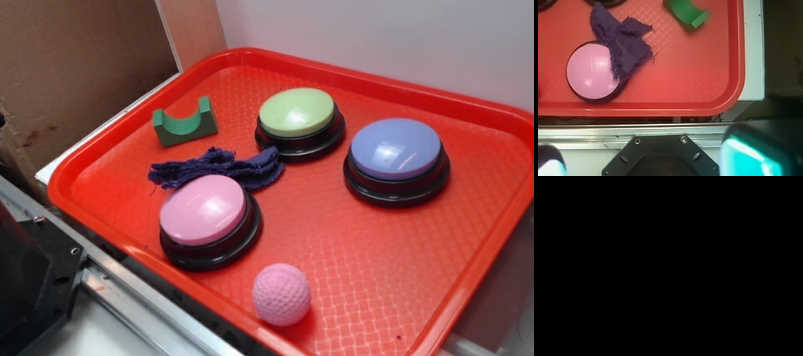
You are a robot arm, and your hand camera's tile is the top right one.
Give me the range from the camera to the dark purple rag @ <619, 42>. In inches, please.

10.1 inches

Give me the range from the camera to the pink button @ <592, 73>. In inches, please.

10.1 inches

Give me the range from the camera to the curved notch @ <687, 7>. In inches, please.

11.3 inches

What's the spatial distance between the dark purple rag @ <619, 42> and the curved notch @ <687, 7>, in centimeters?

11.0 centimeters

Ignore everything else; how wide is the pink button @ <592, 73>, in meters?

0.059 meters

